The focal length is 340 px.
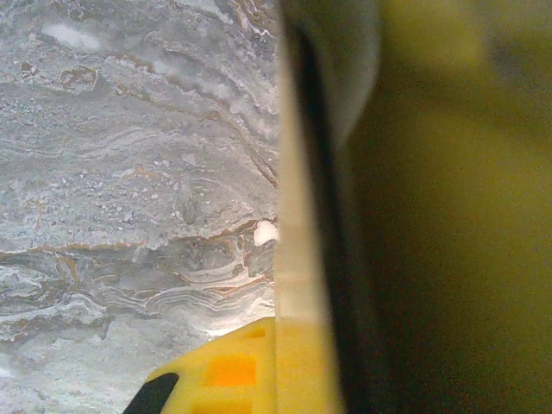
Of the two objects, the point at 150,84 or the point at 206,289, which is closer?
the point at 150,84

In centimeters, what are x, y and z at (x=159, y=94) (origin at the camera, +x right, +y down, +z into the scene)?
(-8.1, -7.6, 22.6)

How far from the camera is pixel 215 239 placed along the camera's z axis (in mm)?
243

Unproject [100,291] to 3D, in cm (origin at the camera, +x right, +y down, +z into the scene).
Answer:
(-12.4, 5.8, 23.1)

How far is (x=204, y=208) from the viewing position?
240mm

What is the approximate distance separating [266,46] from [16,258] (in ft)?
0.721

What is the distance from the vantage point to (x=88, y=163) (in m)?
0.222

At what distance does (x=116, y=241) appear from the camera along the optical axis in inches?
9.05

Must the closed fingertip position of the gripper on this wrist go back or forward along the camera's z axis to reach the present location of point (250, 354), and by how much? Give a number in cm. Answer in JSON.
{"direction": "back", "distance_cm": 2.3}

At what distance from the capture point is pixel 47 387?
9.04 inches

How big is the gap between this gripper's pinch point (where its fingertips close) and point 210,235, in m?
0.159

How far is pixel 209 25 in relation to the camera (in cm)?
22.8

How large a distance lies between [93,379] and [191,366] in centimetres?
22.4

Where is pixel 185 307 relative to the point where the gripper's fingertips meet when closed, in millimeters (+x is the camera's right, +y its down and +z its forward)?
(-70, 37, 151)

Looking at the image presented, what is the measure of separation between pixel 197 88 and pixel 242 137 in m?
0.045

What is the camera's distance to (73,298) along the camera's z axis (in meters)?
0.228

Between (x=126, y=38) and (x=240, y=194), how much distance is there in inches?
4.98

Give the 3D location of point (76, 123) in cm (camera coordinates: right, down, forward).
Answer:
(-13.2, -5.4, 21.8)

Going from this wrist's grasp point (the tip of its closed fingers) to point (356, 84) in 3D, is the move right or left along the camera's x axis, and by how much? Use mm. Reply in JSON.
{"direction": "right", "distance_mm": 50}

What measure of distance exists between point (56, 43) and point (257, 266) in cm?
19.7

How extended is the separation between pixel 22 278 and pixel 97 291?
0.046 metres

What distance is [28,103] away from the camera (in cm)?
21.1

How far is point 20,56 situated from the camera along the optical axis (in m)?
0.208
